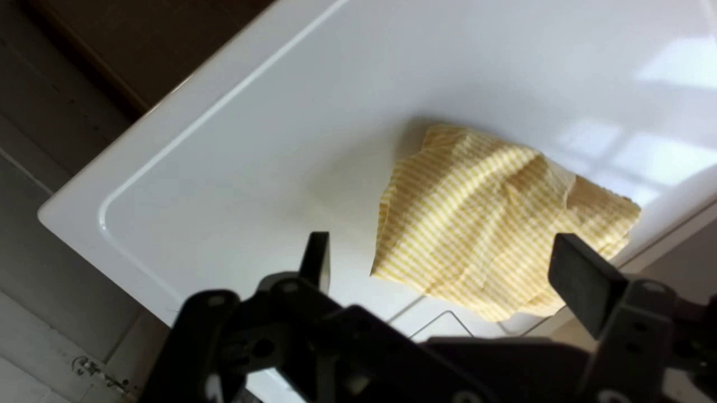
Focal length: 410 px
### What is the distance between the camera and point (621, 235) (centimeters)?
approximately 41.3 cm

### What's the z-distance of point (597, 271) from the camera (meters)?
approximately 0.129 m

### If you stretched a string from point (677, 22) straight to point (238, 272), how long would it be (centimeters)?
approximately 55.8 cm

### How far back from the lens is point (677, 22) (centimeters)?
approximately 44.3 cm

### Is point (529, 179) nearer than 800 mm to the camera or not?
yes

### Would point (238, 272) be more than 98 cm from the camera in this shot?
no

